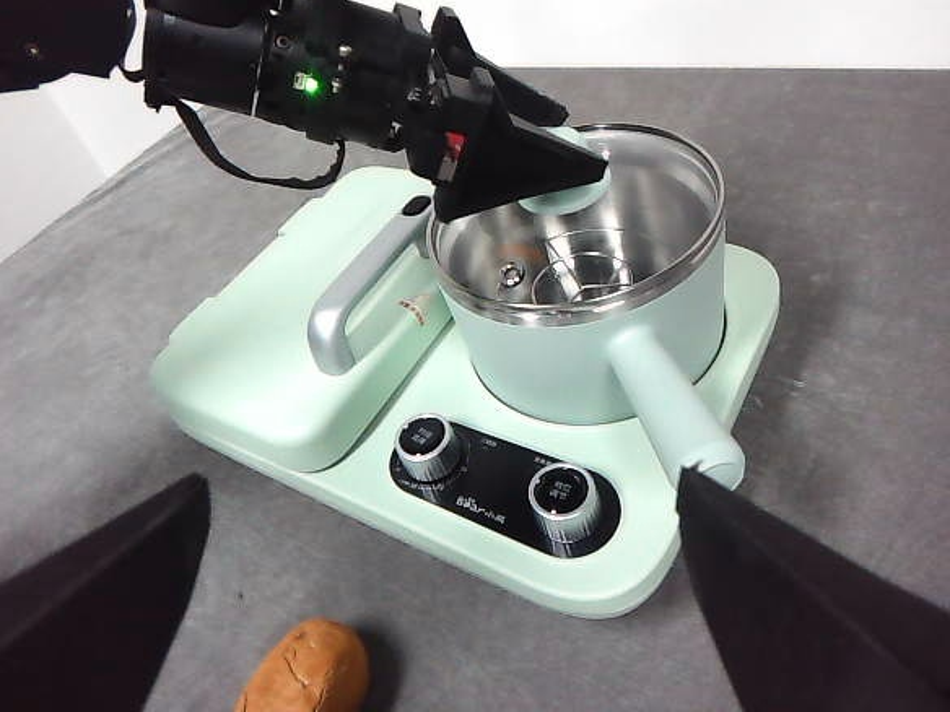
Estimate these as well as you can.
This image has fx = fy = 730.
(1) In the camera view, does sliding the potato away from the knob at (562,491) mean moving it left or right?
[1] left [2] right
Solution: 1
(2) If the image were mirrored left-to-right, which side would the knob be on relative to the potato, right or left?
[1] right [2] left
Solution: 2
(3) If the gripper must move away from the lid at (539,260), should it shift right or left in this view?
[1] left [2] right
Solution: 1
